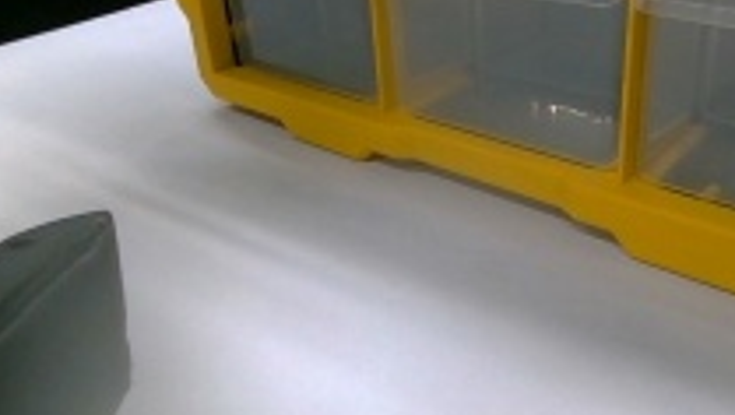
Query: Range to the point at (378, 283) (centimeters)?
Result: 27.9 centimeters
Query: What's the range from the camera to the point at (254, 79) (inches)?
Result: 16.1 inches
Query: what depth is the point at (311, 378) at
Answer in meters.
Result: 0.239 meters
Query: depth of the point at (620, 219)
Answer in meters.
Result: 0.270 meters
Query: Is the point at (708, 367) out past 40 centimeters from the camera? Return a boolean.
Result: false
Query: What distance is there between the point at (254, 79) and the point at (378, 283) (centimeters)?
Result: 17.4 centimeters
